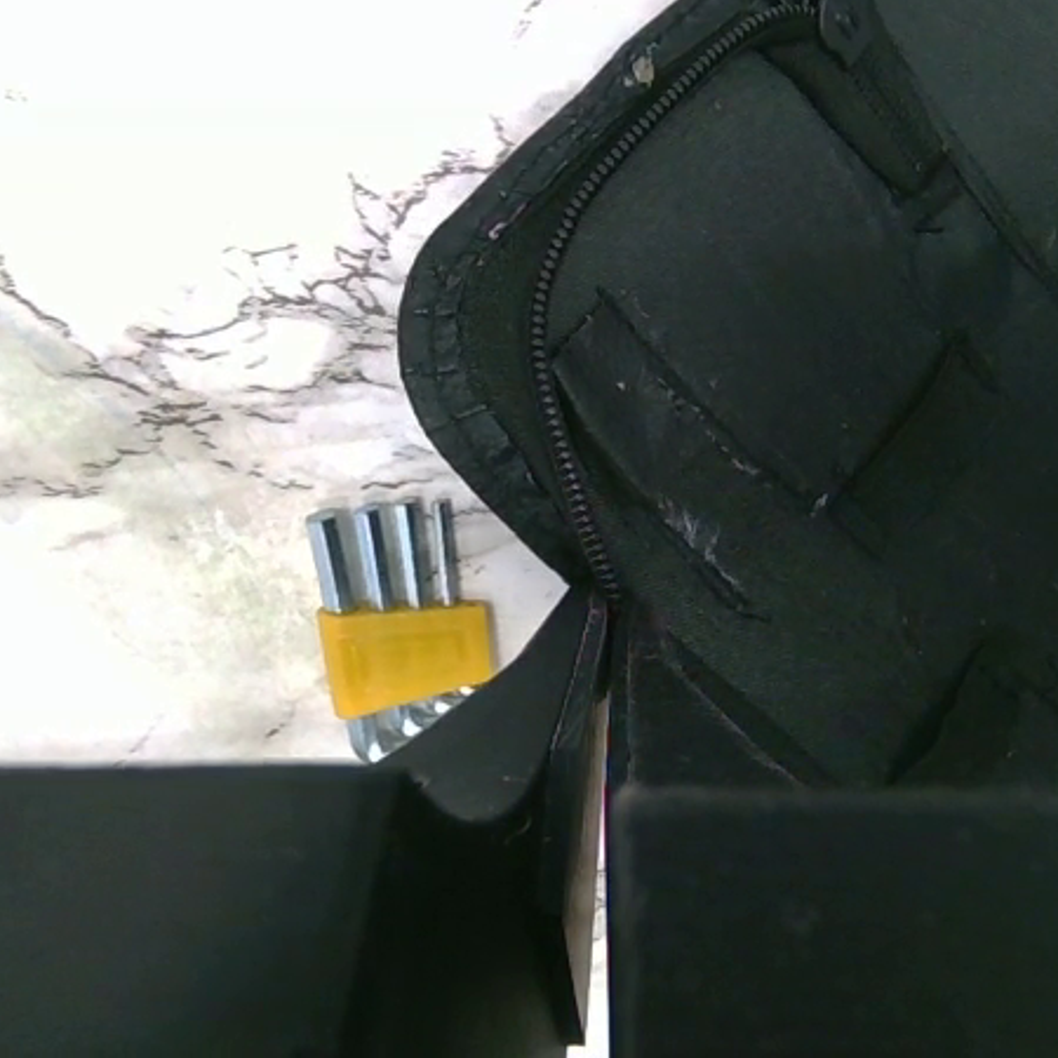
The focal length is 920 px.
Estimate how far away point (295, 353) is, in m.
0.176
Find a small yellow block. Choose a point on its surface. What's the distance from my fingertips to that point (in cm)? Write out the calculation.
Where the fingertips would meet: pixel (606, 621), depth ~ 14.9 cm
Small yellow block: pixel (396, 657), depth ~ 18.7 cm
Ahead = object depth - fingertip depth = 18.7 - 14.9 = 3.8 cm
Right of the fingertips ~ -4.4 cm
Down from the fingertips ~ 1.2 cm
Total distance = sqrt(ahead**2 + right**2 + down**2) = sqrt(3.8**2 + (-4.4)**2 + 1.2**2) = 5.9 cm
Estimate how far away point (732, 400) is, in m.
0.172
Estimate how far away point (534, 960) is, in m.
0.065
